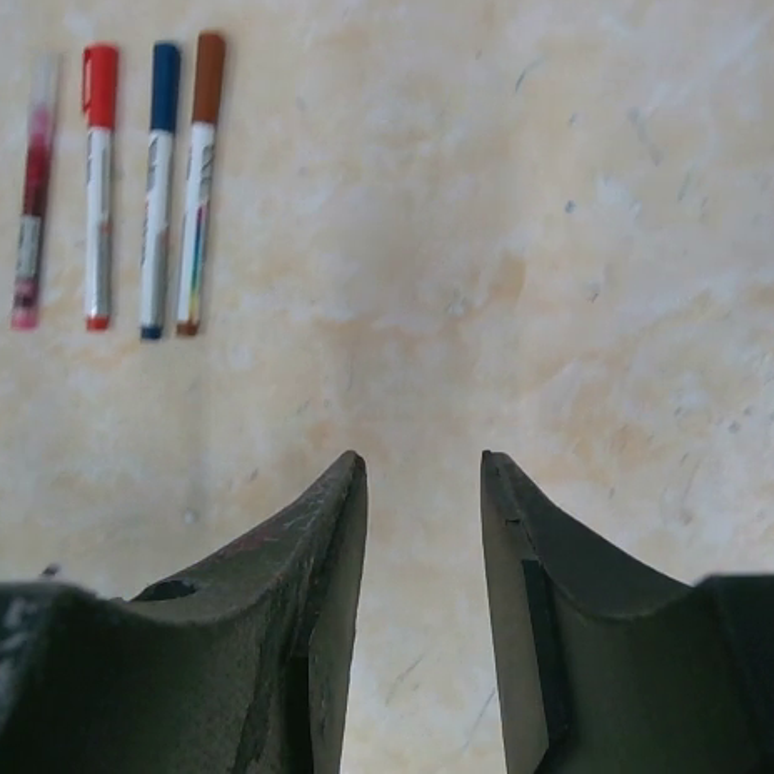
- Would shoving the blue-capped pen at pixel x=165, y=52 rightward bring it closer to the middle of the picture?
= yes
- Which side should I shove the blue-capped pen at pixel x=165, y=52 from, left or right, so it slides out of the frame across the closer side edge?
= right
